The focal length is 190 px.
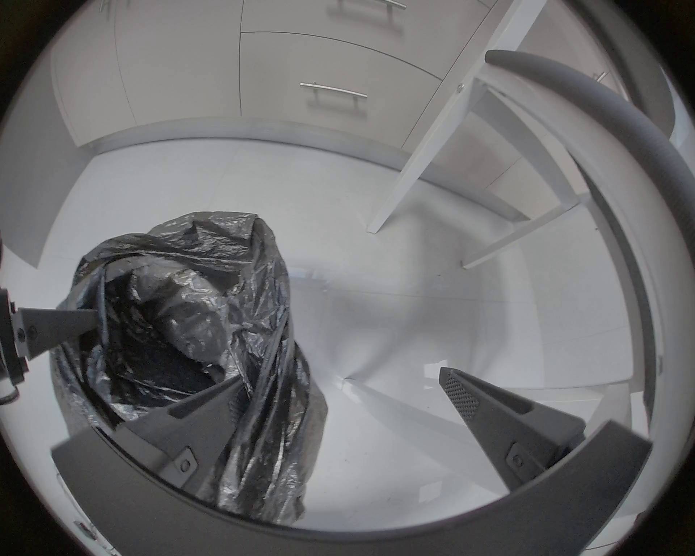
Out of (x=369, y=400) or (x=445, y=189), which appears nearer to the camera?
(x=369, y=400)

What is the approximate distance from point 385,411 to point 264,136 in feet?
2.66

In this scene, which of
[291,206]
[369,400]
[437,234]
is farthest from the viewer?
[437,234]

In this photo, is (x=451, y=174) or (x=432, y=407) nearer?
(x=432, y=407)

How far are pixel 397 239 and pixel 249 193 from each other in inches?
15.99

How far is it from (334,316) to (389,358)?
0.496ft

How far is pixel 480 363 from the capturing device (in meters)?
0.45

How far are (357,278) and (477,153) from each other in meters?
0.55

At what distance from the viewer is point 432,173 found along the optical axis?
1.911 ft

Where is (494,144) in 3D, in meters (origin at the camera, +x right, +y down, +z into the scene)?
(0.445, -0.404, 0.398)

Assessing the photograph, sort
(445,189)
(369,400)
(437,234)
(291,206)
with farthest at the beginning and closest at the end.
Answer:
(445,189)
(437,234)
(291,206)
(369,400)

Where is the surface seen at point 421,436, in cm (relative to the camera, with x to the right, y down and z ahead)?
(17.2, 36.5, 33.7)

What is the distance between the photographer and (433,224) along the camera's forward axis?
56.3cm

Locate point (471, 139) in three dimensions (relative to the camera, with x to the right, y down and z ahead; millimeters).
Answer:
(361, -404, 405)

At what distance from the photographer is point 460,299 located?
1.627ft

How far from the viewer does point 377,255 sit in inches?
18.04

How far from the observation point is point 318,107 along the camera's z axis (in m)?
0.36

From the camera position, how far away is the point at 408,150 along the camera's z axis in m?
0.48

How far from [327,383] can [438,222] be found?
1.887 ft

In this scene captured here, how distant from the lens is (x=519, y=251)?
2.397 ft

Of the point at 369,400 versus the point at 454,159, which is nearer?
the point at 369,400

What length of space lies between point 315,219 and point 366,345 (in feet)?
1.02

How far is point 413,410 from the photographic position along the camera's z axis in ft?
1.16
